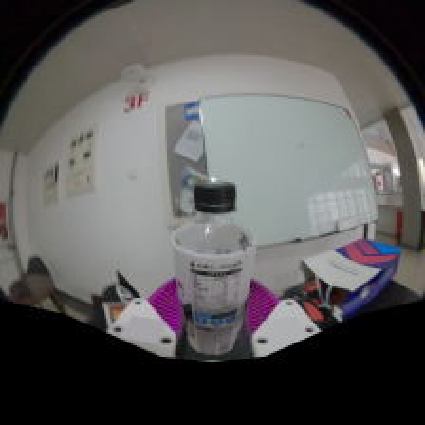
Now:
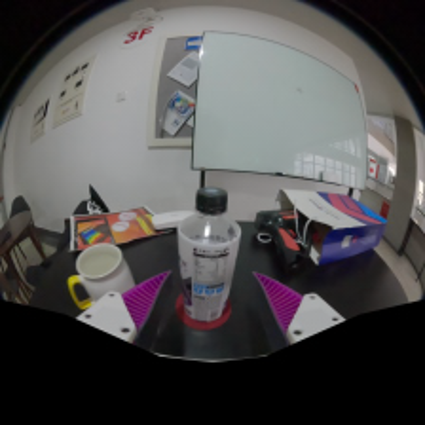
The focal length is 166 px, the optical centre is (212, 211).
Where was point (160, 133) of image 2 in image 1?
[177, 213]
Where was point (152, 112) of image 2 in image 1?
[167, 192]
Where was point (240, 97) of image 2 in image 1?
[248, 171]
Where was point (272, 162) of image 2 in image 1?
[289, 229]
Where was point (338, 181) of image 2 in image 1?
[353, 224]
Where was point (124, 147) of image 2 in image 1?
[143, 227]
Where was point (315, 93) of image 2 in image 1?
[316, 142]
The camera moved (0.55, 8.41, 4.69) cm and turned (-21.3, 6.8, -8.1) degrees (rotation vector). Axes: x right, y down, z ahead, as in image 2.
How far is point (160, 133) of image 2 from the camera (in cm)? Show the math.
Same point in image 1: (177, 213)
Lens distortion: too large to triangulate
Depth by eye ≈ 102.8 cm
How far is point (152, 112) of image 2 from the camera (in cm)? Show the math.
Same point in image 1: (167, 192)
Lens distortion: too large to triangulate
Depth by eye ≈ 95.9 cm
